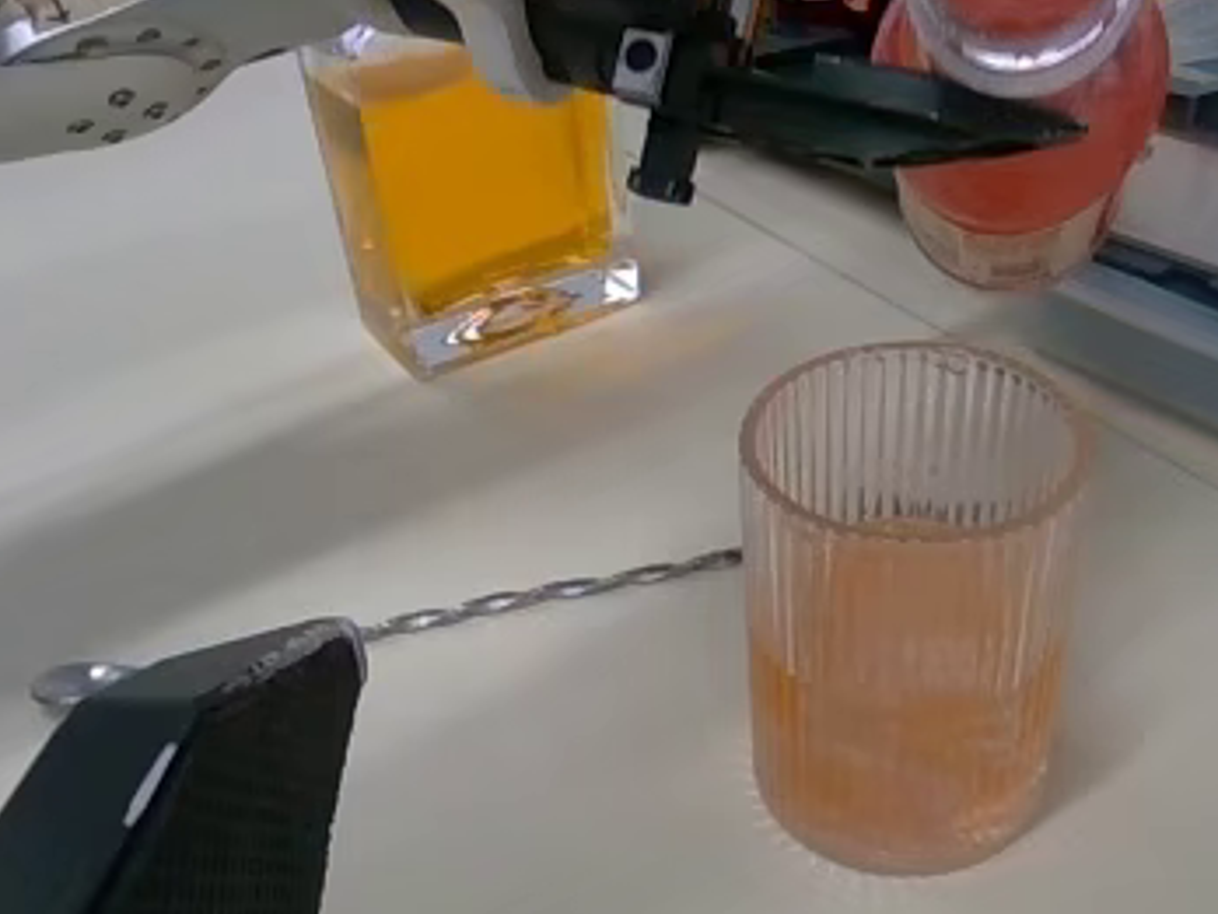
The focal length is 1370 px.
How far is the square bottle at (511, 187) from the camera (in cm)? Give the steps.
True span ≈ 9.2 cm
Opposite edges: (341, 227), (617, 163)
Span in pixels = √((617 − 341)² + (227 − 163)²) = 283 px
Distance = focal length × true span ÷ span in pixels = 1370 × 9.2 ÷ 283 = 44.5 cm
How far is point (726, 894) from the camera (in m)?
0.29
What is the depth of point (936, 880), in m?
0.30
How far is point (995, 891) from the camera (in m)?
0.29
